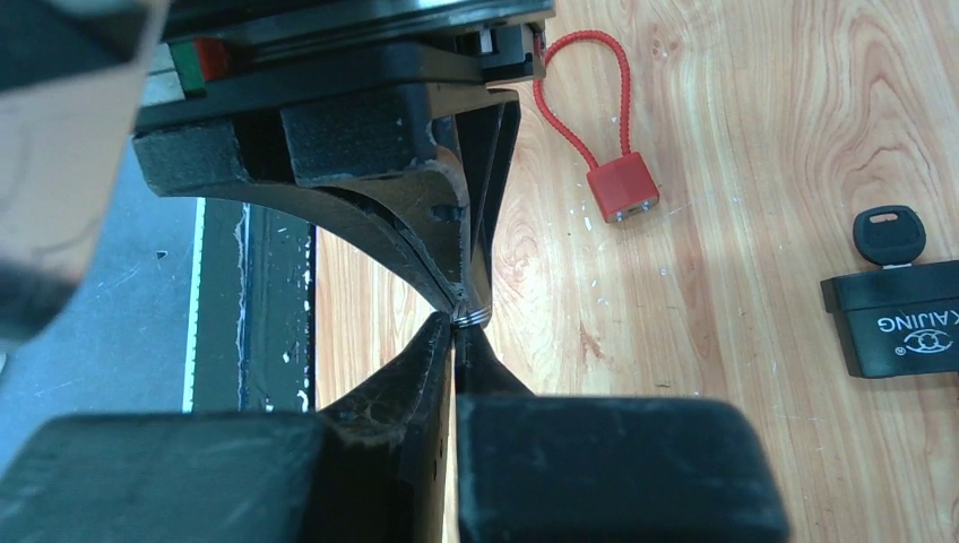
Prompt: Is the gap between the fingertips and the small key near (890, 240) smaller than 450 mm? Yes or no?
Response: yes

Prompt: if the hand moves 100 mm straight ahead, does it still fall short of the black padlock near (893, 304)
Yes or no?
Response: no

Prompt: How far laterally do the gripper fingers have to travel to be aligned with the black padlock near (893, 304), in millimetres? Just the number. Positive means right.
Response: 194

